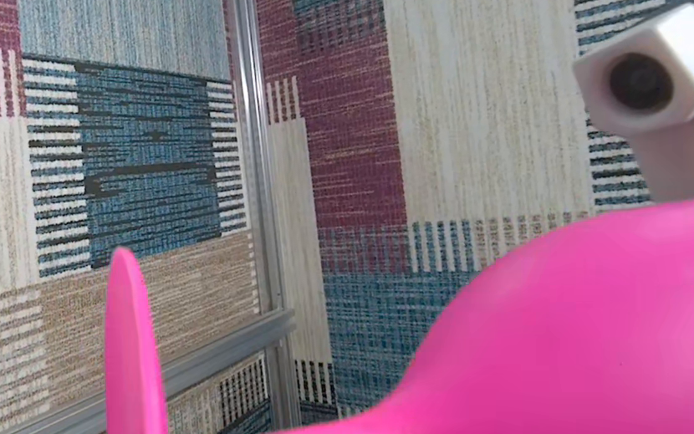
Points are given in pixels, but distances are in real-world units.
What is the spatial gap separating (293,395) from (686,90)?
81.2 cm

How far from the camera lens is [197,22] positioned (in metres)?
0.789

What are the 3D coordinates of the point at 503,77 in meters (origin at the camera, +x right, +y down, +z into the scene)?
(0.174, -0.158, 0.763)

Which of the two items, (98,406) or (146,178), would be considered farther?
(146,178)

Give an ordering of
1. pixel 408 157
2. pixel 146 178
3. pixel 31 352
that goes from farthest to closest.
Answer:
1. pixel 408 157
2. pixel 146 178
3. pixel 31 352

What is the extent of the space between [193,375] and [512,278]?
595 millimetres

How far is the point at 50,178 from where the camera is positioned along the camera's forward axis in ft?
1.710

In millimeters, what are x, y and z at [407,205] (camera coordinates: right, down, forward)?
(72, -15, 833)

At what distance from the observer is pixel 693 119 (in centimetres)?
22.9

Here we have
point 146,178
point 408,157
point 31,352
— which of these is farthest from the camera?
point 408,157

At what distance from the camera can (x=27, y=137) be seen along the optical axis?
494mm

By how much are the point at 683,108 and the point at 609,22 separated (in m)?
0.550

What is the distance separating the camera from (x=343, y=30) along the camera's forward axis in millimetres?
837

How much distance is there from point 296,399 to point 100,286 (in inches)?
17.86

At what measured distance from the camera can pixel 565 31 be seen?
732 mm

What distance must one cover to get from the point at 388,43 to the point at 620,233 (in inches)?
28.75

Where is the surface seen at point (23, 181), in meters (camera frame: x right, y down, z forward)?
(-0.314, -0.032, 0.490)

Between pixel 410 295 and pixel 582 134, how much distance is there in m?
0.278

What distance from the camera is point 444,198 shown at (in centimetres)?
81.1

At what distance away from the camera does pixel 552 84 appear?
745 millimetres

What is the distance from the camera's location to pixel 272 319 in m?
0.842
